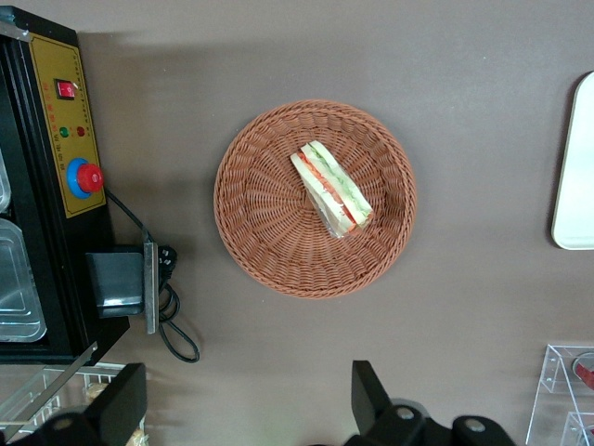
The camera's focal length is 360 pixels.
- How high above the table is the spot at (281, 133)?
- 2.3 centimeters.
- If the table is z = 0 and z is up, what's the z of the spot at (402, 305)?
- 0.0 centimeters.
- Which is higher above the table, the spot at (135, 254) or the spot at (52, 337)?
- The spot at (52, 337).
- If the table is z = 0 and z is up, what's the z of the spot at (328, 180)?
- 8.4 centimeters.
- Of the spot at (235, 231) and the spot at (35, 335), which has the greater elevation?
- The spot at (35, 335).
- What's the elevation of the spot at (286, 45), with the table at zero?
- 0.0 centimeters.
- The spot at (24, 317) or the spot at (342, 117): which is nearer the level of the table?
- The spot at (342, 117).
